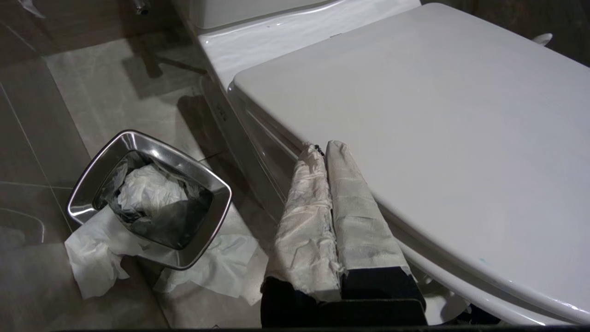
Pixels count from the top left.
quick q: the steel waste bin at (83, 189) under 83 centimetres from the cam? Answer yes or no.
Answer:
yes
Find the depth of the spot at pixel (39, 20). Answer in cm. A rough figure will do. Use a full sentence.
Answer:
The camera sees the spot at pixel (39, 20) at a depth of 61 centimetres.
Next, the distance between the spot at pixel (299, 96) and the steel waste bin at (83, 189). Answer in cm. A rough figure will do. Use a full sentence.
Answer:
The vector from the spot at pixel (299, 96) to the steel waste bin at (83, 189) has a length of 37 centimetres.
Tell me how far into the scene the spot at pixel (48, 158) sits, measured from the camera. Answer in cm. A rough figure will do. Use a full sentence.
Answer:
From where the picture was taken, the spot at pixel (48, 158) is about 51 centimetres away.
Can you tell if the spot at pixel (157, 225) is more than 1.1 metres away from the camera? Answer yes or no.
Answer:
no
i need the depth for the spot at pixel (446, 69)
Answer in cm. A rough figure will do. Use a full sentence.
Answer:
The camera sees the spot at pixel (446, 69) at a depth of 38 centimetres.
